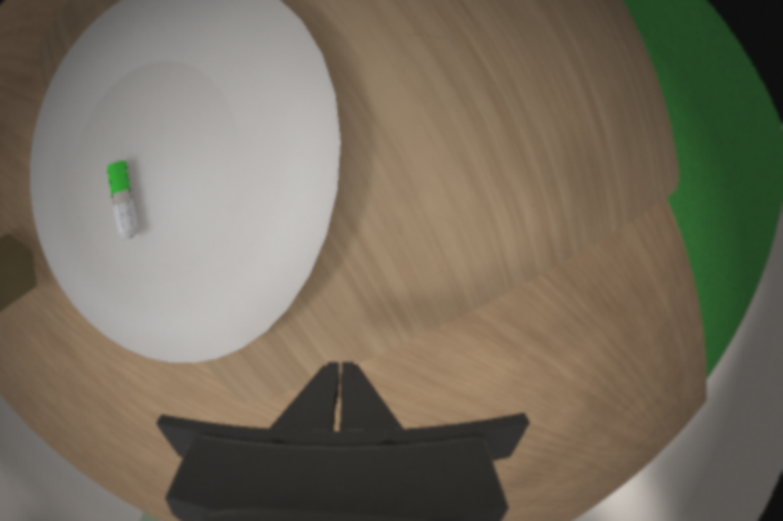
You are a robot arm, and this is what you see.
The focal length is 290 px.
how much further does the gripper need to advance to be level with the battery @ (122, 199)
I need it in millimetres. around 38 mm
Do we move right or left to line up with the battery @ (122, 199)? left
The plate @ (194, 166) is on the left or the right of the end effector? left
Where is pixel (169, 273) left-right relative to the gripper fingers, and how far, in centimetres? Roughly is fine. left: 12 cm
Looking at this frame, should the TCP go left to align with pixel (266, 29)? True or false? true
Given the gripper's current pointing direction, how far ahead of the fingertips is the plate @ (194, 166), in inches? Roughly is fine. around 2 in
